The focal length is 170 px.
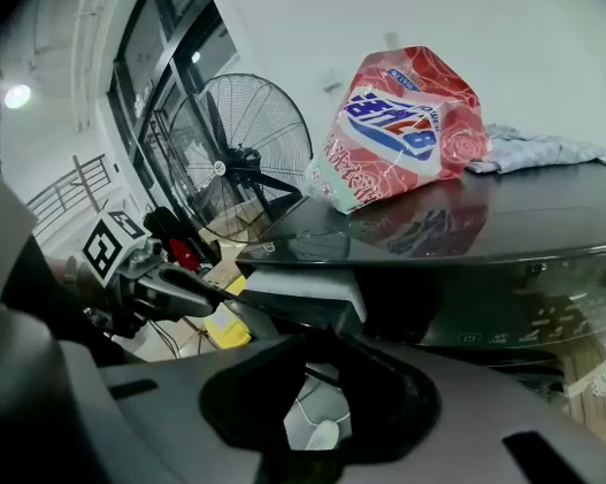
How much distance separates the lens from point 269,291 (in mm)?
191

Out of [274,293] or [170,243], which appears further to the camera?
[170,243]

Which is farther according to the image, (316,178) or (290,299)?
(316,178)

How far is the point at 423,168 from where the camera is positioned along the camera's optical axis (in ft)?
0.545

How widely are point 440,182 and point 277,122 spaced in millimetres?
651

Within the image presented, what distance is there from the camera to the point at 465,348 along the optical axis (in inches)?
3.73

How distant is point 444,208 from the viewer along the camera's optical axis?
12.6 cm

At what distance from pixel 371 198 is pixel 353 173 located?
0.121 feet

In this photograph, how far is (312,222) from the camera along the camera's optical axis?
0.244 meters

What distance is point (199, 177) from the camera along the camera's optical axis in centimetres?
194.6

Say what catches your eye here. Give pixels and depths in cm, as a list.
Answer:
- drawer (301, 298): 16.1 cm

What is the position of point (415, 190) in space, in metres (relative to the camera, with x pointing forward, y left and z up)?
(0.185, -0.137, 0.066)

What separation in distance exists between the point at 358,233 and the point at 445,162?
0.155 meters

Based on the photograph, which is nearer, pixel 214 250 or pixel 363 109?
pixel 363 109

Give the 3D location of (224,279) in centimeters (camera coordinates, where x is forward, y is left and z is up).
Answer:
(117.7, 55.6, -26.1)

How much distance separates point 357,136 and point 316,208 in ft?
0.448

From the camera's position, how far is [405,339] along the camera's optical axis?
0.132m

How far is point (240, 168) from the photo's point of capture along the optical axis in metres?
0.728
